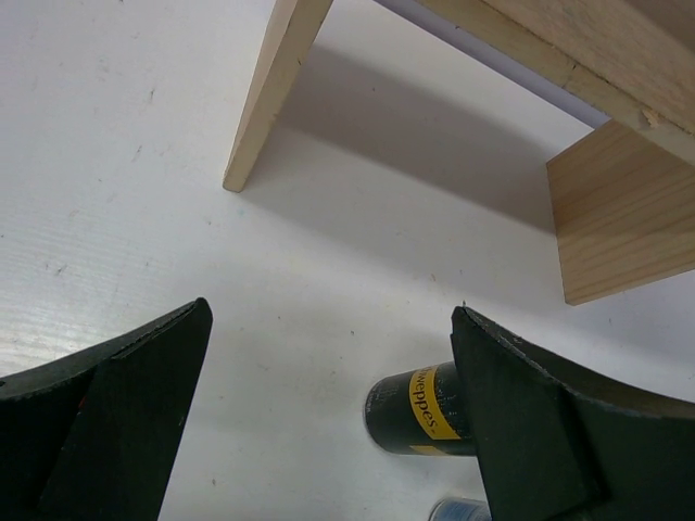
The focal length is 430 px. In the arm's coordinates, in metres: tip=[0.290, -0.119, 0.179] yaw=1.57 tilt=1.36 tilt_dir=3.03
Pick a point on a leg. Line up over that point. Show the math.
Leg: pixel (295, 22)
Going straight down, the gripper lands at: (221, 384)
Error right in the picture ≈ -0.023 m, after correcting for the viewing angle (in raw pixels, the point is right of the landing spot)
Error up in the picture ≈ 0.143 m
Picture right, in the arm's axes = (cos(yaw), sin(yaw)) = (cos(1.57), sin(1.57)) = (0.001, 1.000)
Picture up, in the arm's axes = (-sin(yaw), cos(yaw)) = (-1.000, 0.001)
Move = error right × picture right + error up × picture up = -0.023 × (0.001, 1.000) + 0.143 × (-1.000, 0.001) = (-0.143, -0.023) m
New position = tip + move = (0.290, -0.119) + (-0.143, -0.023) = (0.147, -0.142) m
Distance to move = √((-0.143)² + (-0.023)²) = 0.145 m
Lined up already (within 0.02 m)? 0.145 ≥ 0.02, so no
